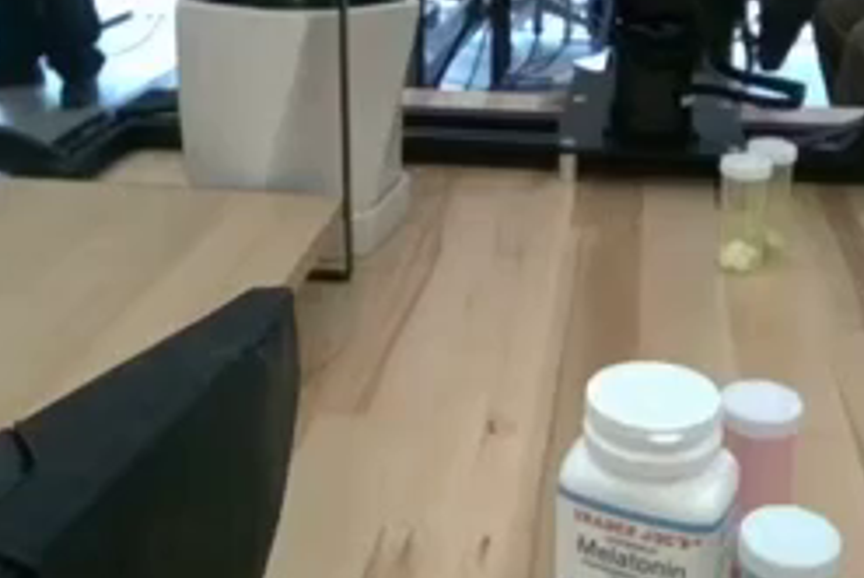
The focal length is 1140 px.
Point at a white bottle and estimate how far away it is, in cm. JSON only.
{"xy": [648, 471], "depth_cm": 31.2}
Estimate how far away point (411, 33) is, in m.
0.628
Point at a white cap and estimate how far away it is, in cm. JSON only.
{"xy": [788, 541], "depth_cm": 29.8}
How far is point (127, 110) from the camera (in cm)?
80.1
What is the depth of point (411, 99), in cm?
88.5
